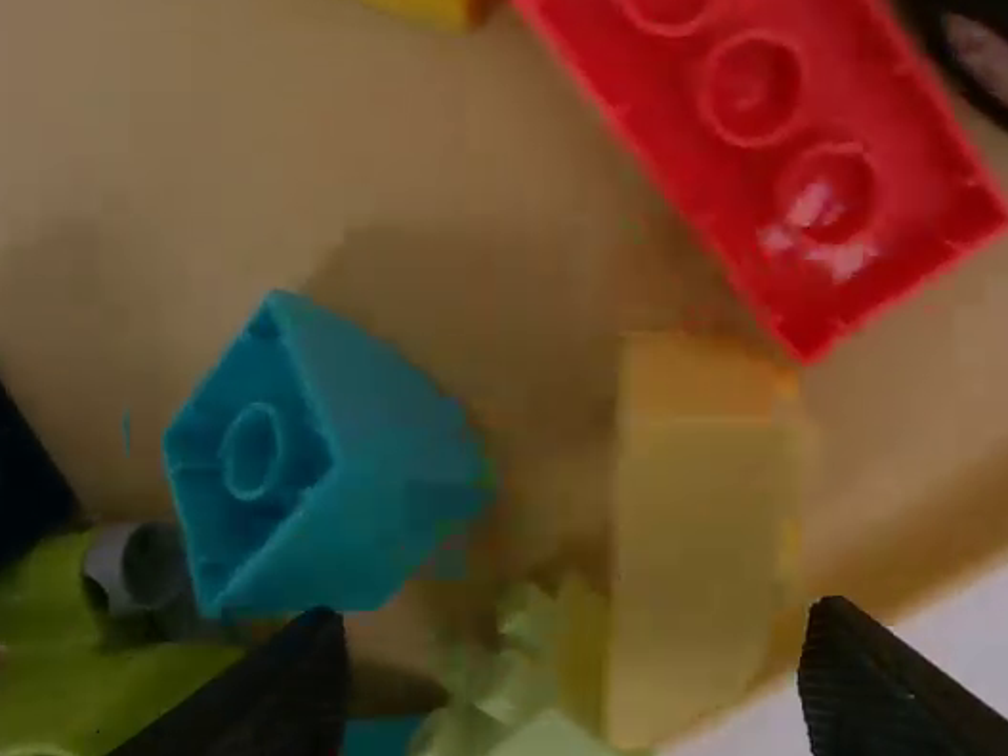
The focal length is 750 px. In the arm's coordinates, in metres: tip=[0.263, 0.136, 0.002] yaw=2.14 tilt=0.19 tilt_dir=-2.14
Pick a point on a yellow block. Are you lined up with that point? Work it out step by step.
Yellow block: at (701, 527)
Going straight down, the gripper lands at: (591, 532)
Error right in the image ≈ 0.015 m
Error up in the image ≈ 0.016 m
Image right, in the arm's axes = (cos(yaw), sin(yaw)) = (cos(2.14), sin(2.14)) = (-0.539, 0.842)
Image up, in the arm's axes = (-sin(yaw), cos(yaw)) = (-0.842, -0.539)
Move = error right × image right + error up × image up = 0.015 × (-0.539, 0.842) + 0.016 × (-0.842, -0.539) = (-0.022, 0.004) m
Goal = tip + move = (0.263, 0.136) + (-0.022, 0.004) = (0.241, 0.140) m
Length of the move = √((-0.022)² + 0.004²) = 0.022 m
Lined up (within 0.02 m)? 0.022 ≥ 0.02, so no
